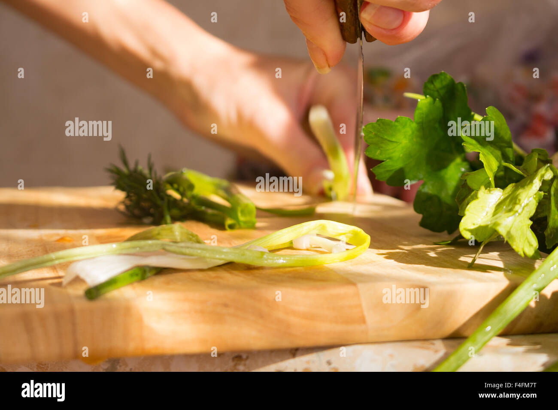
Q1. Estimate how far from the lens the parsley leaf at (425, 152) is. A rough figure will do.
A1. around 0.39 metres

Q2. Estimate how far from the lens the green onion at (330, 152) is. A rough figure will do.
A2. around 0.55 metres

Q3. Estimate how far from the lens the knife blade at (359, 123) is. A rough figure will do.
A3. around 0.44 metres

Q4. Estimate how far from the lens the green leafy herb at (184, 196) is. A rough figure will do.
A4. around 0.45 metres

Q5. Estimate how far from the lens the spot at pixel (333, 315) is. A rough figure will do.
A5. around 0.33 metres

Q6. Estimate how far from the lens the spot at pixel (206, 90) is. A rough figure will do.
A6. around 0.63 metres

